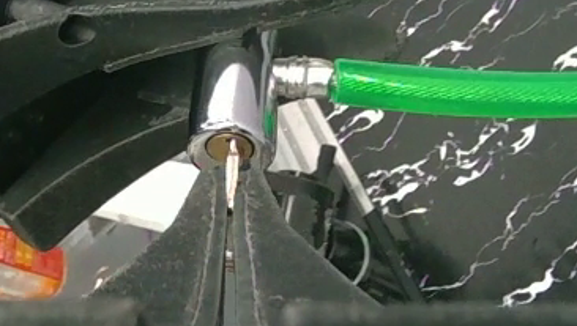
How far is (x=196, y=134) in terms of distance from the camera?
0.514 feet

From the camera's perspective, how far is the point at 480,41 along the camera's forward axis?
0.61 m

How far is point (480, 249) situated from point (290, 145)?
236 millimetres

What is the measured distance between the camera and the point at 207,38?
0.551 ft

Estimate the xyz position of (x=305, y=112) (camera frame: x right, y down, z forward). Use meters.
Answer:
(0.016, -0.054, 0.718)

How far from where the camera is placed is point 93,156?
18.8cm

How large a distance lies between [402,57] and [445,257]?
0.660 ft

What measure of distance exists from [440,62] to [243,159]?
1.658 ft

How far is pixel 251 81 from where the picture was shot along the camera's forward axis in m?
0.16

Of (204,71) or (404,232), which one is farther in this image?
(404,232)

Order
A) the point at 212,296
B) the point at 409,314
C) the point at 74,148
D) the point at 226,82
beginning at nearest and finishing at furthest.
the point at 409,314 → the point at 212,296 → the point at 226,82 → the point at 74,148

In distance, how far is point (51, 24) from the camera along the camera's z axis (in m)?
0.15

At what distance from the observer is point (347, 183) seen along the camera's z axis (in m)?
0.65

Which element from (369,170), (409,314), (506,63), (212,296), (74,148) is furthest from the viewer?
(369,170)

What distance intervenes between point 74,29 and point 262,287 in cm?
10.3

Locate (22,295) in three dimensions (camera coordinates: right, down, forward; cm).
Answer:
(-32.8, 16.3, 84.0)

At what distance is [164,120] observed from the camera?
0.623ft

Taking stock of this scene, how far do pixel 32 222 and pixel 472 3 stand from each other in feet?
1.74

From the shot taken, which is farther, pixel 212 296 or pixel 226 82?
pixel 226 82

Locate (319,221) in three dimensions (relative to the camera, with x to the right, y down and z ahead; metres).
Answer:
(0.022, 0.042, 0.513)

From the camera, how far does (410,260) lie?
580 mm

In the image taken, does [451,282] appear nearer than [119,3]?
No

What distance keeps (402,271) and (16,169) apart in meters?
0.43
